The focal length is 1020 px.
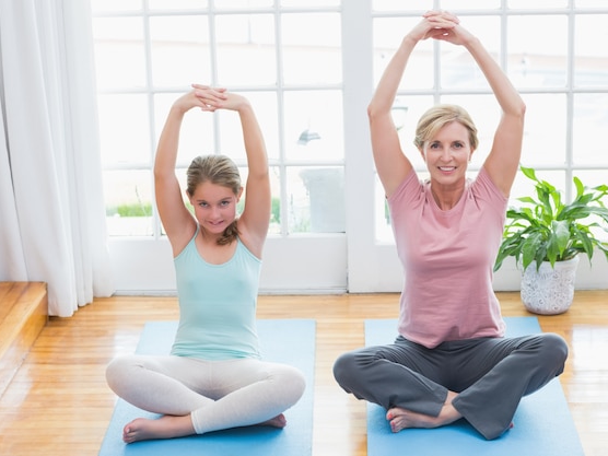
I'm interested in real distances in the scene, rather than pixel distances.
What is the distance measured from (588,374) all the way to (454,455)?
0.80 meters

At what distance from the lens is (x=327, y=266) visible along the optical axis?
168 inches

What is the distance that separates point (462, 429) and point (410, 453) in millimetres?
217

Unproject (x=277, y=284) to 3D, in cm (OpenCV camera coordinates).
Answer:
(-11, 24, 428)

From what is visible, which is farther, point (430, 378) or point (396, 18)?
point (396, 18)

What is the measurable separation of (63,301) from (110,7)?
118 centimetres

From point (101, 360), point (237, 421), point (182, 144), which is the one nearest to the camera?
point (237, 421)

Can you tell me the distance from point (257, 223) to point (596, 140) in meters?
1.70

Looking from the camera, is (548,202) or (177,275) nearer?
(177,275)

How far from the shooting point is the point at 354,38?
4.01m

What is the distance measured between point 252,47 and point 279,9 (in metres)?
0.19

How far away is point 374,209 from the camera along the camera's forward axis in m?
4.16

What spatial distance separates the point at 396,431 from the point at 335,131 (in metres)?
1.59

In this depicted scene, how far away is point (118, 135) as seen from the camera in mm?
4210

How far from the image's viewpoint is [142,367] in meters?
2.94

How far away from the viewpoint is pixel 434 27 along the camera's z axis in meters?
2.93

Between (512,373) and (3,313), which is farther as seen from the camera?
(3,313)

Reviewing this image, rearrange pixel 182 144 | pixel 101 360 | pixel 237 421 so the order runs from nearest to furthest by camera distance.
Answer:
1. pixel 237 421
2. pixel 101 360
3. pixel 182 144

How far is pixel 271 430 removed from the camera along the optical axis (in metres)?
2.96

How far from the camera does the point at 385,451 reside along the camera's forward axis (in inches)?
110

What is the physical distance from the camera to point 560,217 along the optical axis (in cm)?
386

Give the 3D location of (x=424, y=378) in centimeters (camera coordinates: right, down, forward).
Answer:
(35, 44, 295)

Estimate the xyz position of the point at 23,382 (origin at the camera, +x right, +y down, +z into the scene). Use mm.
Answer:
(-930, 511, 3380)
